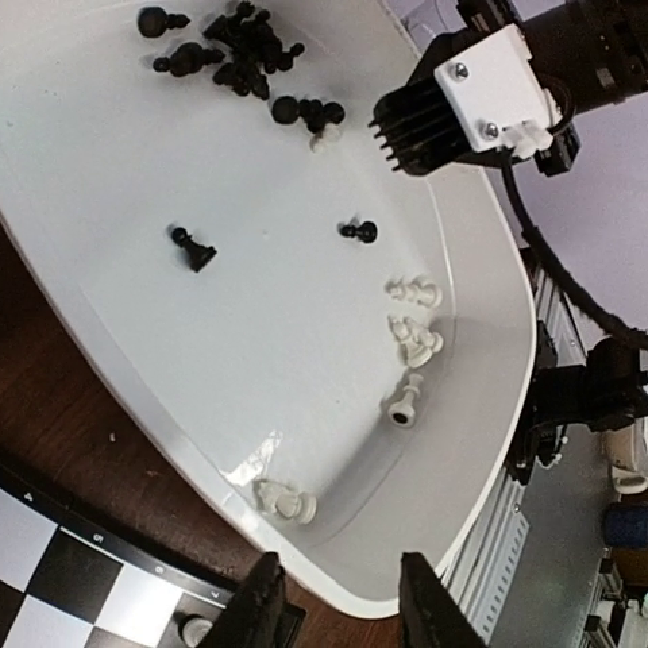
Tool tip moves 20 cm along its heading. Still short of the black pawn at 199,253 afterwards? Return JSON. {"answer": false}
